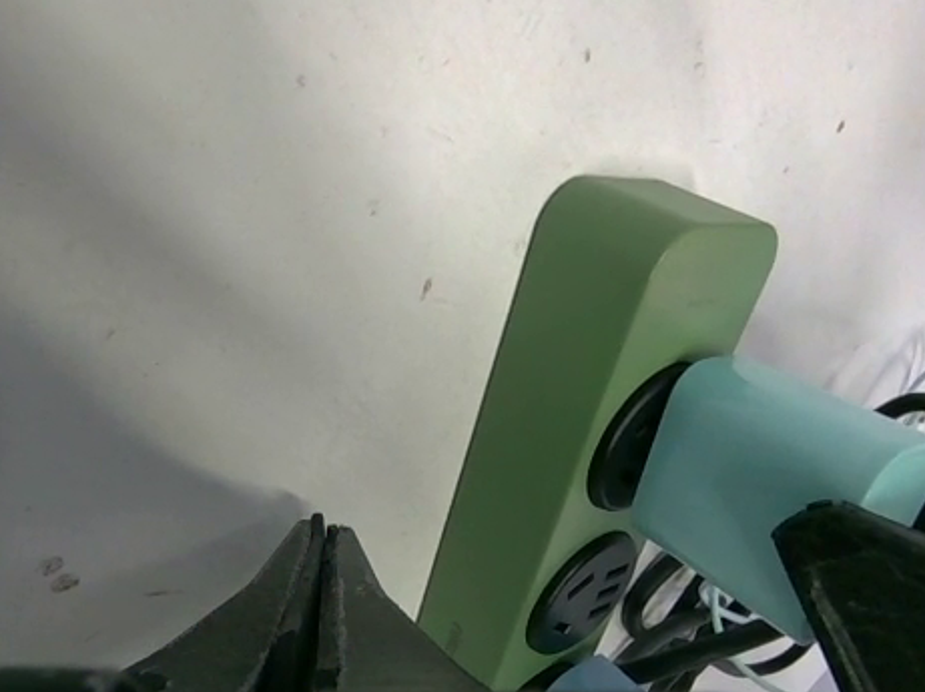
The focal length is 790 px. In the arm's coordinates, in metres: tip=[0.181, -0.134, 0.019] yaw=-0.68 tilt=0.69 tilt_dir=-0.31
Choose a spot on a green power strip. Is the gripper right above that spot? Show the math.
Green power strip: at (643, 279)
Spot straight below the gripper: (287, 502)
Gap right in the image: about 0.061 m
Gap up in the image: about 0.042 m
Image right, in the arm's axes = (cos(yaw), sin(yaw)) = (cos(-0.68), sin(-0.68)) = (0.778, -0.629)
Image up, in the arm's axes = (-sin(yaw), cos(yaw)) = (0.629, 0.778)
Move = gap right * image right + gap up * image up = 0.061 * (0.778, -0.629) + 0.042 * (0.629, 0.778) = (0.074, -0.006) m
New position = tip + move = (0.181, -0.134) + (0.074, -0.006) = (0.255, -0.140) m
Length of the move = sqrt(0.074^2 + (-0.006)^2) = 0.074 m
Lined up (within 0.02 m)? 0.074 >= 0.02, so no
